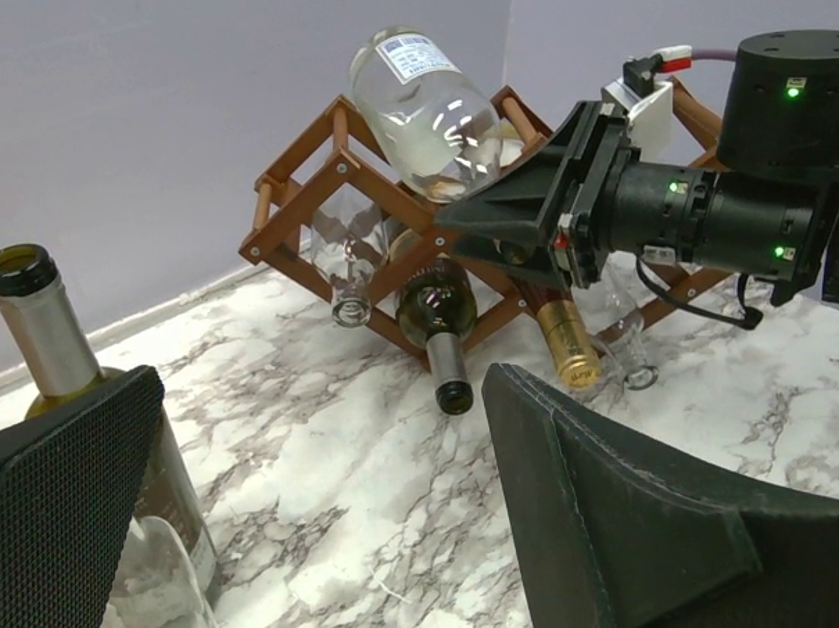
Which would a tape measure from the camera show a smaller reading for, the dark bottle @ (20, 273) or the gold-foiled bottle @ (547, 301)?
the dark bottle

From the camera's view, can you rule out the gold-foiled bottle @ (547, 301) being to the right of the dark bottle @ (20, 273)?
no

Suppose the dark bottle @ (20, 273) stays put and the gripper edges right from the camera's view. Does the gap between them shrink?
no

After flipping this image so left swaps with right, is the wine rack @ (290, 215) on the left or right?
right

